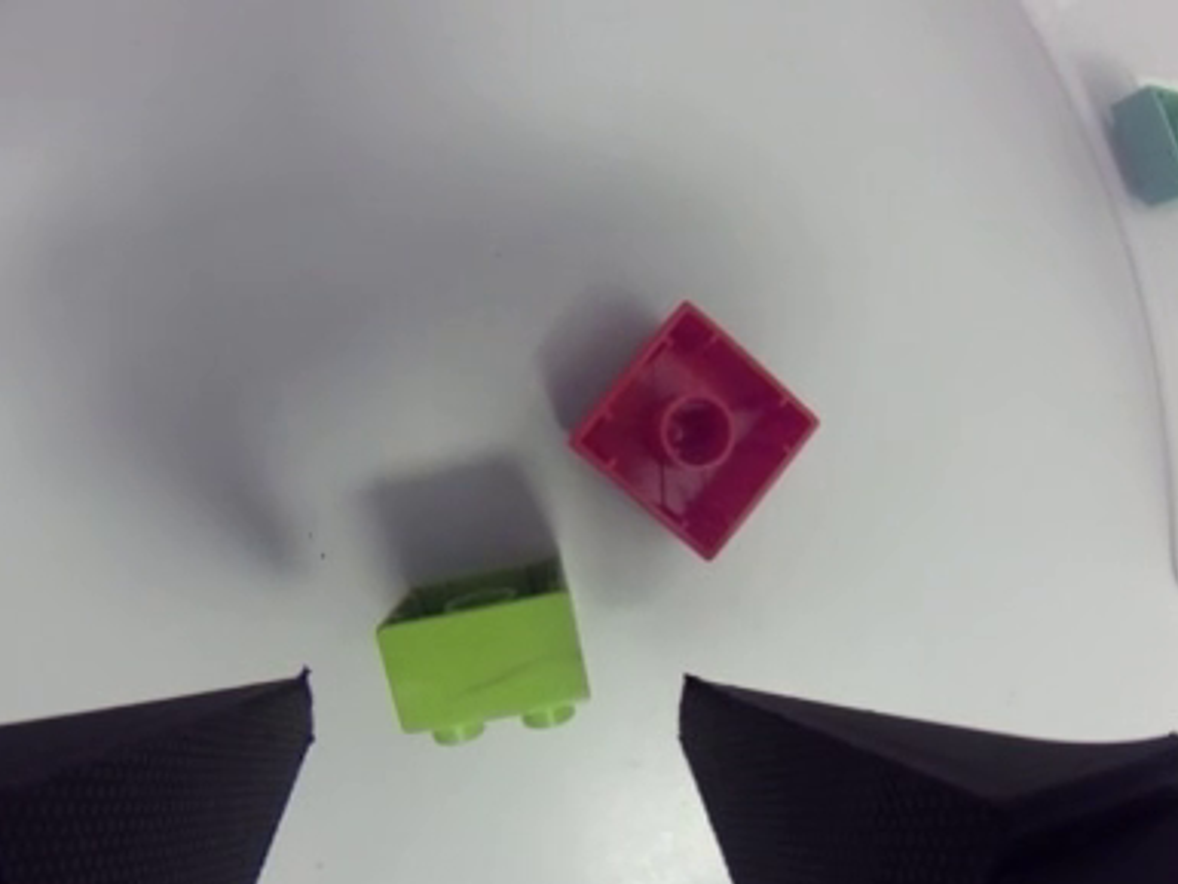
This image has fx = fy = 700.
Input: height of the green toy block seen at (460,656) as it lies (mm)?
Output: 30 mm
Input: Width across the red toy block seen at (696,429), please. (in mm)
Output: 33 mm
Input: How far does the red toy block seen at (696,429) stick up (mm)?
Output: 21 mm
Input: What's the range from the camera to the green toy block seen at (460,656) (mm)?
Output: 109 mm
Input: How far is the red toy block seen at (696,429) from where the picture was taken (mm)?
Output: 118 mm
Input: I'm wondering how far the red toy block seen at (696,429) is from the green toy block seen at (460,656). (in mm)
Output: 56 mm
